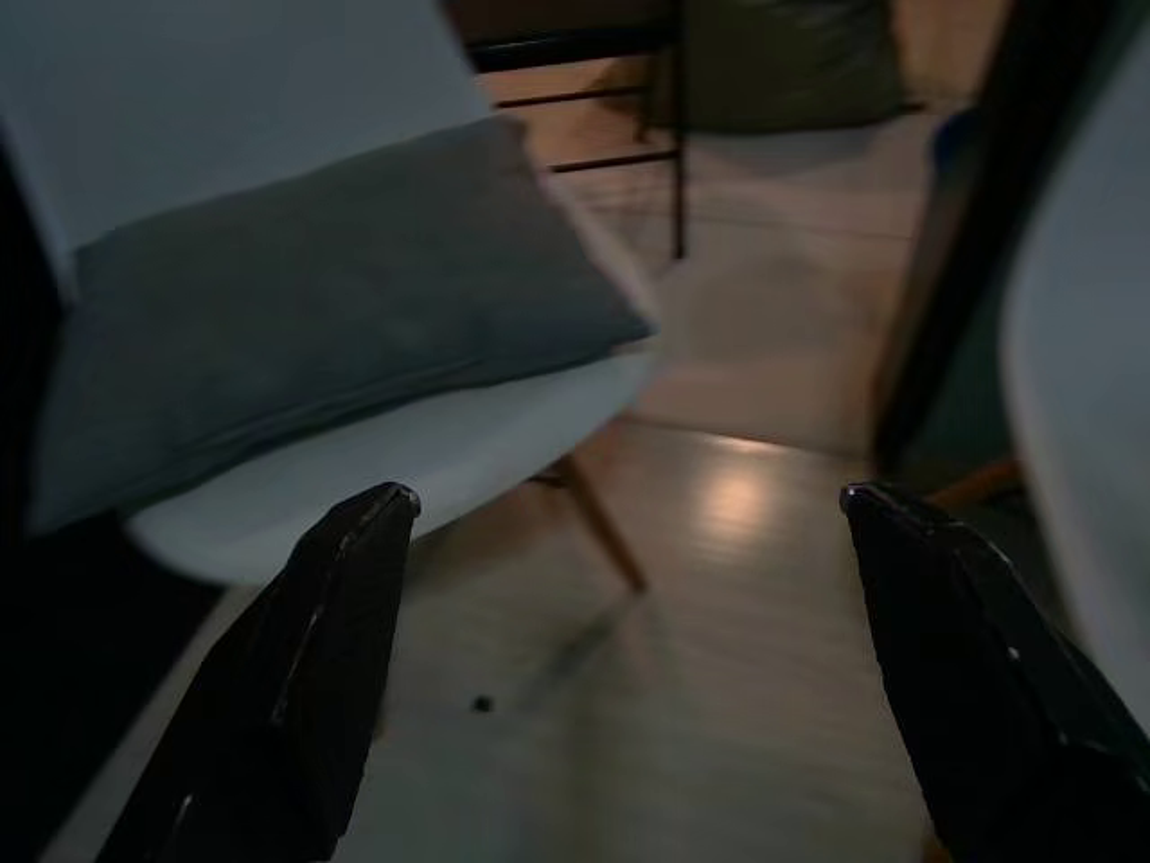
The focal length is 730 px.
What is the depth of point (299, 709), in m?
0.070
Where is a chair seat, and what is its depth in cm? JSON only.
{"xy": [464, 444], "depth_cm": 53.5}
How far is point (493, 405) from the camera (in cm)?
54.9
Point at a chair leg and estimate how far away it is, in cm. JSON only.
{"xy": [577, 484], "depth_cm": 78.3}
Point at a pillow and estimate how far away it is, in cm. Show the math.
Position in the image: (245, 322)
Opposite edges: (49, 392), (567, 225)
Apparent size = √((567 − 49)² + (392 − 225)²) = 544 px
Actual size ≈ 38.7 cm
Distance from the camera = focal length × actual size / apparent size = 730 × 38.7 / 544 = 51.9 cm
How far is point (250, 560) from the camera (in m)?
0.502
